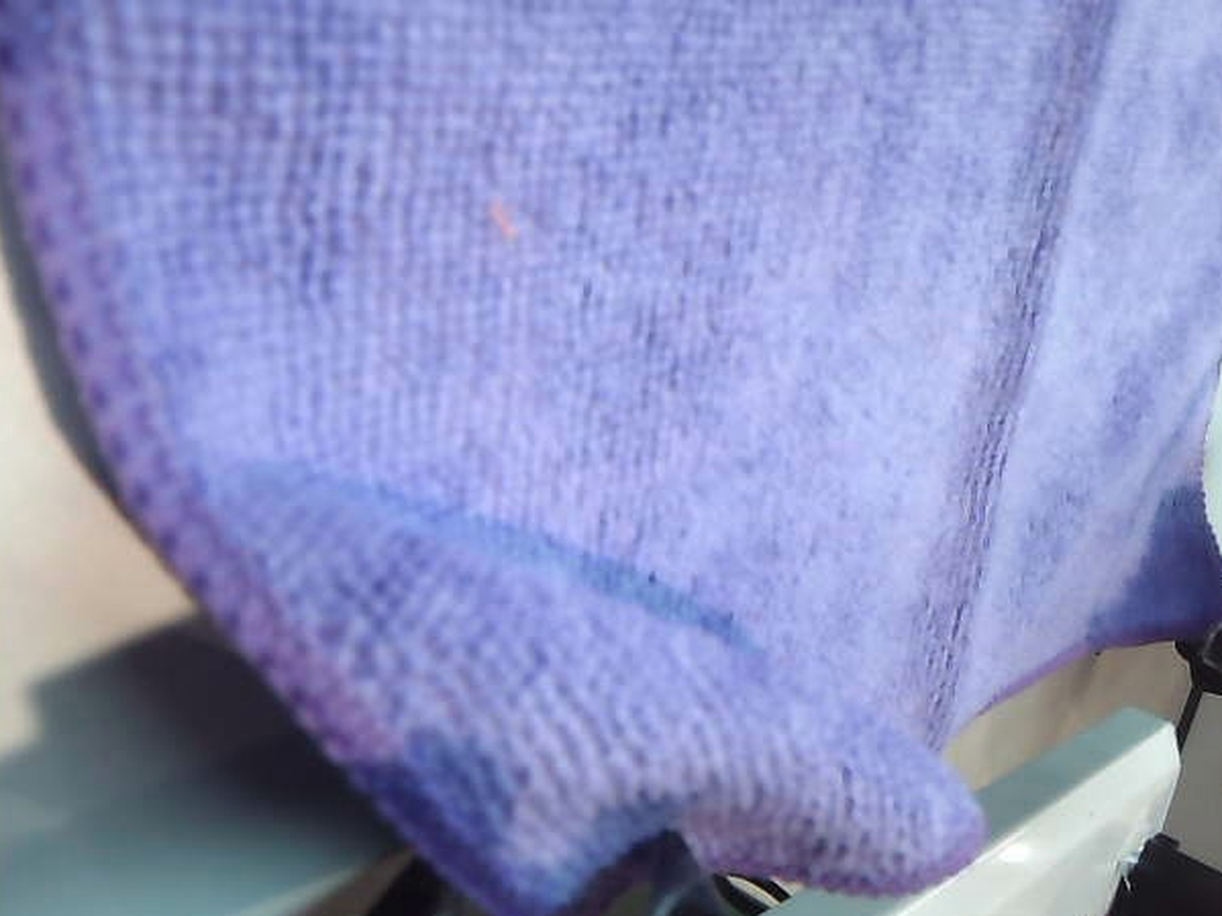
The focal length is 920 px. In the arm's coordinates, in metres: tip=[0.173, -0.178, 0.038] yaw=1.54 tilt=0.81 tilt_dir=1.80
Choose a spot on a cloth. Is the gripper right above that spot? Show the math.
Cloth: at (647, 406)
Spot straight below the gripper: (559, 863)
Error right in the picture ≈ 0.020 m
Error up in the picture ≈ 0.044 m
Picture right, in the arm's axes = (cos(yaw), sin(yaw)) = (cos(1.54), sin(1.54)) = (0.031, 1.000)
Picture up, in the arm's axes = (-sin(yaw), cos(yaw)) = (-1.000, 0.031)
Move = error right × picture right + error up × picture up = 0.020 × (0.031, 1.000) + 0.044 × (-1.000, 0.031) = (-0.043, 0.021) m
Target = tip + move = (0.173, -0.178) + (-0.043, 0.021) = (0.130, -0.157) m
Distance to move = √((-0.043)² + 0.021²) = 0.048 m
Lined up (within 0.02 m)? 0.048 ≥ 0.02, so no
